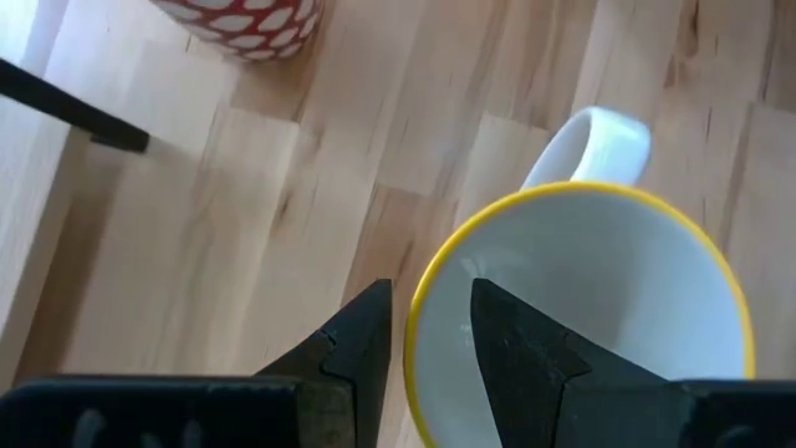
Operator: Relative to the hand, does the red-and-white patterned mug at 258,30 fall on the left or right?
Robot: Left.
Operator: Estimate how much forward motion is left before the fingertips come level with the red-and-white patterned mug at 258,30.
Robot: 3.4 in.
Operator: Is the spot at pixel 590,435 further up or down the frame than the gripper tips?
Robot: Down.
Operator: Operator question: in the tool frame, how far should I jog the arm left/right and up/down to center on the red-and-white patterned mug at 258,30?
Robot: Left by 2.7 in, then up by 3.0 in.
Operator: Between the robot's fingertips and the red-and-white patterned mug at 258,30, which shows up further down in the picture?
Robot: The robot's fingertips.
